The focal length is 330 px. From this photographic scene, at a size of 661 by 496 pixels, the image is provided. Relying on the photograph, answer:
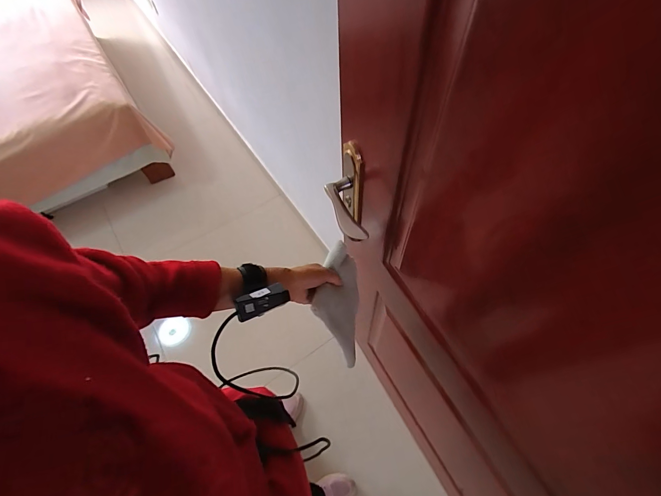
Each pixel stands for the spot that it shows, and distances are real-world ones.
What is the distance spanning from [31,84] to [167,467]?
6.603 feet

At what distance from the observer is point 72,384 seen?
19.9cm

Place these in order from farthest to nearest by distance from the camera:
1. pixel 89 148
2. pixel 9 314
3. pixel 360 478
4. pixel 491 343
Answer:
pixel 89 148
pixel 360 478
pixel 491 343
pixel 9 314

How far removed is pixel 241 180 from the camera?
5.986 ft

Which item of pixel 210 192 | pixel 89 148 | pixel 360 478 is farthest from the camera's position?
pixel 210 192

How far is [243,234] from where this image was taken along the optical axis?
63.87 inches

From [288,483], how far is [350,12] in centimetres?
89.2

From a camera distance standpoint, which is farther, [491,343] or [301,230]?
[301,230]

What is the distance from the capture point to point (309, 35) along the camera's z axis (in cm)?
140.9

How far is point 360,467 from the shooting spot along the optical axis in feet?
4.124

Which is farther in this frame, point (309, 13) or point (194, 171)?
point (194, 171)

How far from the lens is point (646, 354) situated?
0.686 m

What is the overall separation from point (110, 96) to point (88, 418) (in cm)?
169.9

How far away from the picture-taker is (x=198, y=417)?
25.1 centimetres

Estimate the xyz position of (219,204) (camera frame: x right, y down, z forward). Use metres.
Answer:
(-0.558, -0.227, 1.743)

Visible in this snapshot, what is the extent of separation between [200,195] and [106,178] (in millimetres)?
409

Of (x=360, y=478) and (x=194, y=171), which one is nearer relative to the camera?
(x=360, y=478)

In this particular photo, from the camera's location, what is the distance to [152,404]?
0.231 m

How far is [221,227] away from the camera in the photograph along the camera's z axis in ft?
5.256

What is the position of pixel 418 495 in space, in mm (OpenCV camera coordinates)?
(309, 846, 1172)

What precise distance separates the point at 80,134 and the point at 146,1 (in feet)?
4.100

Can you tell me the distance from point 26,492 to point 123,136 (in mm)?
1674

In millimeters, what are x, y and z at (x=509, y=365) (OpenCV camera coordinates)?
(587, 379, 1069)
